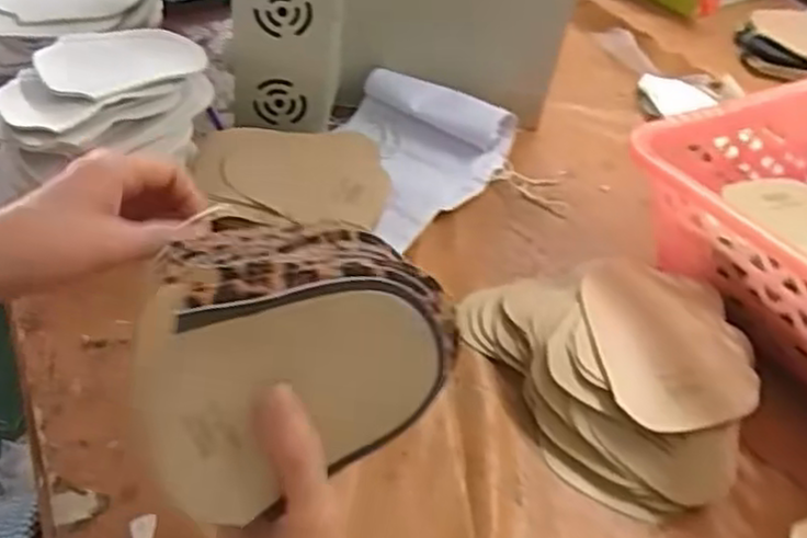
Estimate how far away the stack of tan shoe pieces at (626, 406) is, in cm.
56.1
